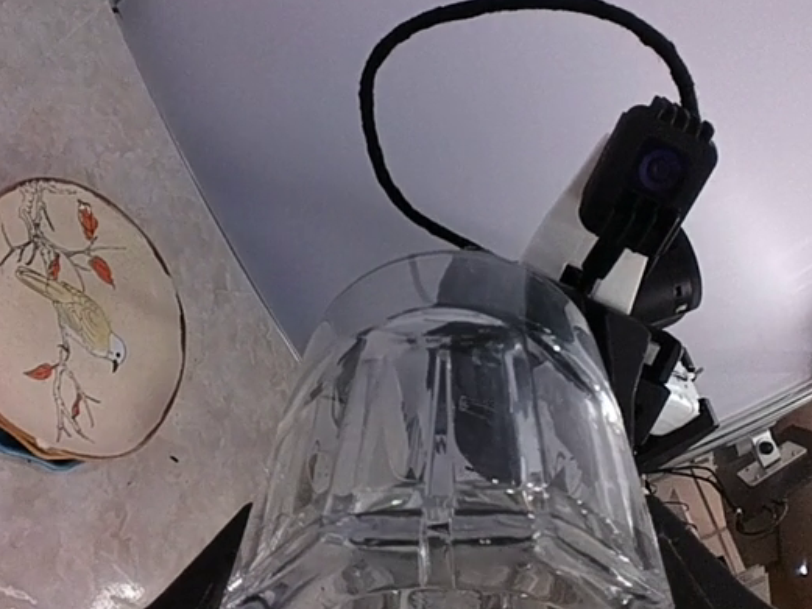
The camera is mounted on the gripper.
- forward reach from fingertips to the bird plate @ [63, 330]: 7.8 inches.
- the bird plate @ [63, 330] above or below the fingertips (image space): Above.
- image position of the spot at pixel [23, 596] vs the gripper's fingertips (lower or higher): Lower.
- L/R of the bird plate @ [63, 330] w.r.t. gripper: Left.
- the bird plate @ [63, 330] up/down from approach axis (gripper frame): Down by 3.8 inches.
